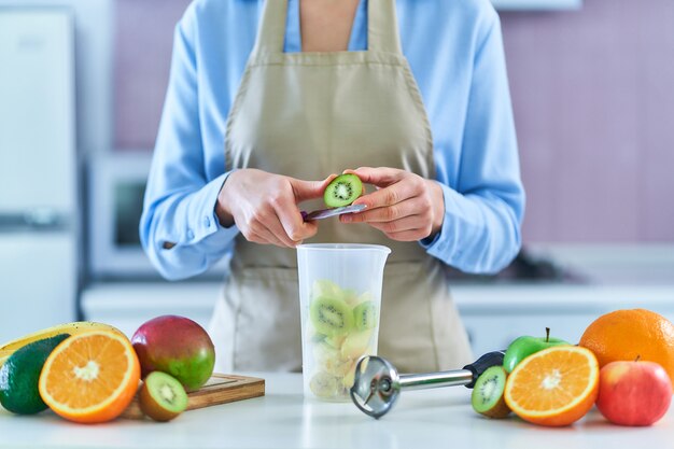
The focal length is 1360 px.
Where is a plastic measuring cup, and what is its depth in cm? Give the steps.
Position in the image: (338, 313)
Endpoints: (327, 400), (347, 243)
Span in the image = sqrt((347 - 327)**2 + (400 - 243)**2) = 158 px
Physical span ~ 14.9 cm
Depth = focal length * physical span / span in the image = 1360 * 14.9 / 158 = 128.3 cm
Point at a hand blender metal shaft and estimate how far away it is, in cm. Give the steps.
Position in the image: (391, 383)
Endpoints: (351, 391), (502, 363)
Span in the image = sqrt((502 - 351)**2 + (391 - 363)**2) = 154 px
Physical span ~ 13.8 cm
Depth = focal length * physical span / span in the image = 1360 * 13.8 / 154 = 121.9 cm
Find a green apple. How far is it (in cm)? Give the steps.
Position in the image: (528, 348)
Endpoints: (503, 360), (567, 341)
Span in the image = sqrt((567 - 503)**2 + (360 - 341)**2) = 67 px
Physical span ~ 6.2 cm
Depth = focal length * physical span / span in the image = 1360 * 6.2 / 67 = 125.9 cm
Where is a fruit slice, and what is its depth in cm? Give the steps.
Position in the image: (90, 377)
Endpoints: (44, 401), (135, 353)
Span in the image = sqrt((135 - 44)**2 + (401 - 353)**2) = 103 px
Physical span ~ 9.1 cm
Depth = focal length * physical span / span in the image = 1360 * 9.1 / 103 = 120.2 cm
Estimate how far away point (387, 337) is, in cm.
166.2
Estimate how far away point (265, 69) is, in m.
1.692
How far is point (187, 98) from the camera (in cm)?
175.0
